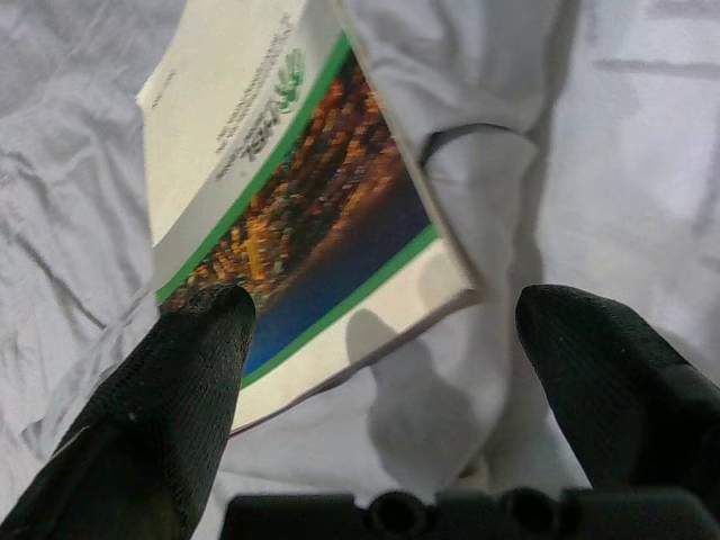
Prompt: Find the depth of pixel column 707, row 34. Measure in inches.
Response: 5.1 inches.

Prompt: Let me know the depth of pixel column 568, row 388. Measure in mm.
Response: 81 millimeters.

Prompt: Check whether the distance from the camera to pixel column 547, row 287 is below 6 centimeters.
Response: No.

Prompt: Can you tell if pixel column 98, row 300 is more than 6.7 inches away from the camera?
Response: Yes.

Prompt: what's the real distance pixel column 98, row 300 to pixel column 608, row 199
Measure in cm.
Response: 40.7 centimeters.

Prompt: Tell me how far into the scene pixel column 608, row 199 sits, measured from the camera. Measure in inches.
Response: 5.7 inches.

